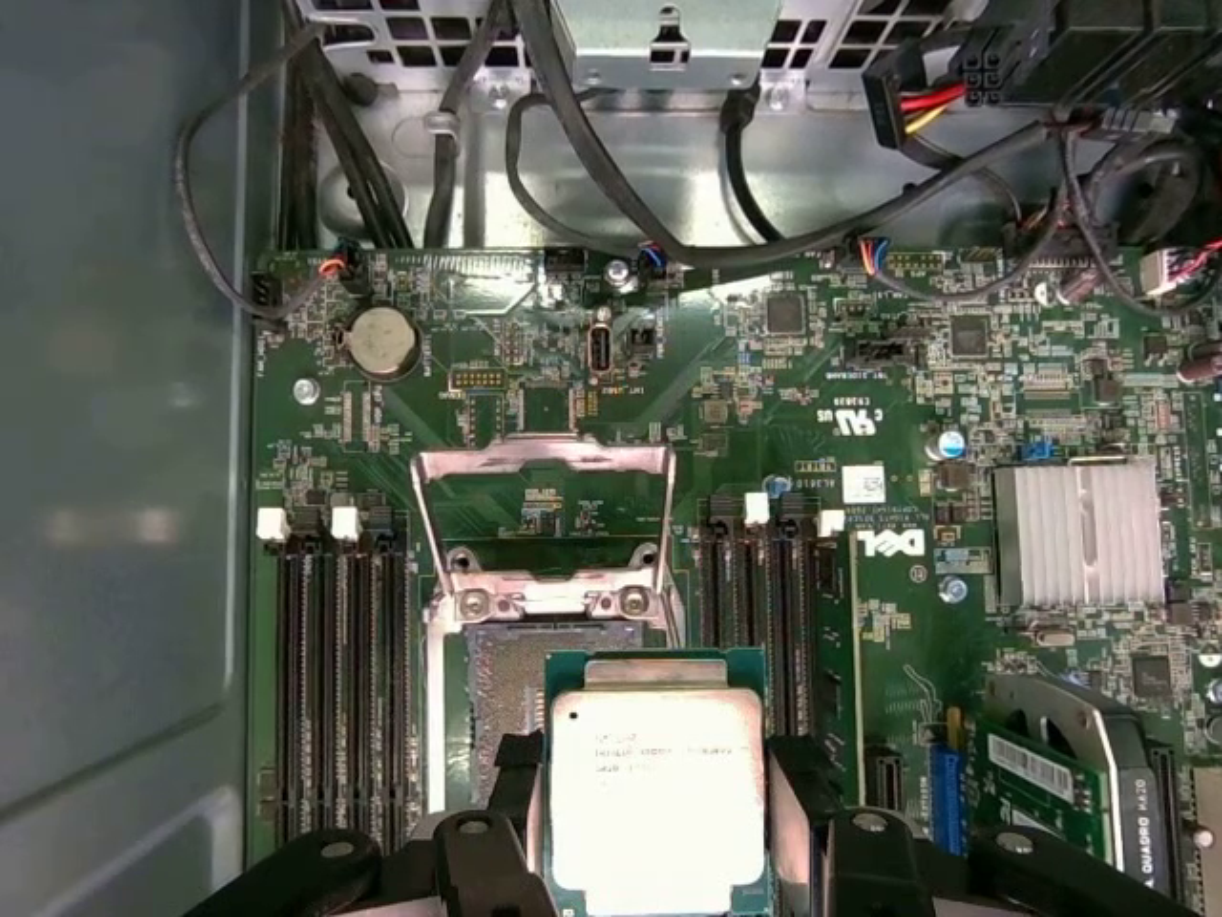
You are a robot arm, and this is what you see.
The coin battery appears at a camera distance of 22.5 cm.
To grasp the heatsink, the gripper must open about 4.5 cm.
